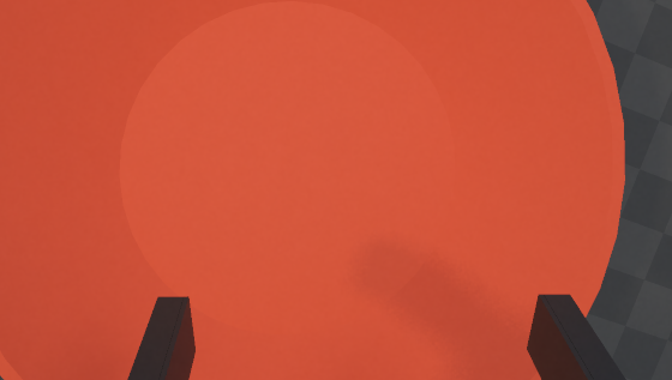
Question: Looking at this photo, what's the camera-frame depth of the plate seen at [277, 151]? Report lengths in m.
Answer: 0.14 meters

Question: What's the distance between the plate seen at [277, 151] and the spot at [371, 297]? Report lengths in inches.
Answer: 2 inches

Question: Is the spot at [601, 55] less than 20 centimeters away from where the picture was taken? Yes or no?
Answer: yes

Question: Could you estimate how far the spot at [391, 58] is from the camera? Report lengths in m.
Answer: 0.14 meters

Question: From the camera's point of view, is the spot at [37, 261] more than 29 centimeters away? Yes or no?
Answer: no

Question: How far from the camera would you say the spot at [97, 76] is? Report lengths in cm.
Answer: 12 centimeters

